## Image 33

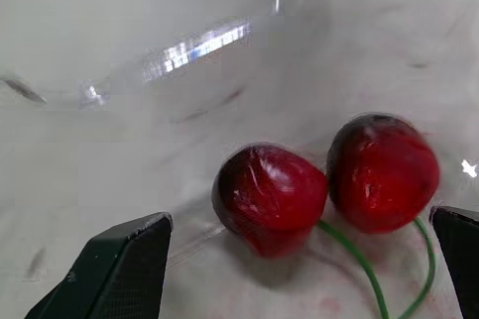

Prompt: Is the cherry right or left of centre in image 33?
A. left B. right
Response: B

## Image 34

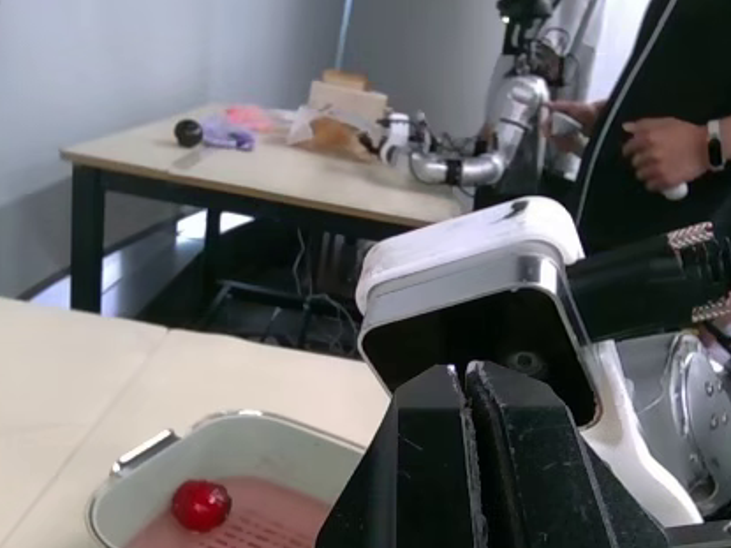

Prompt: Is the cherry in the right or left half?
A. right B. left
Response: B

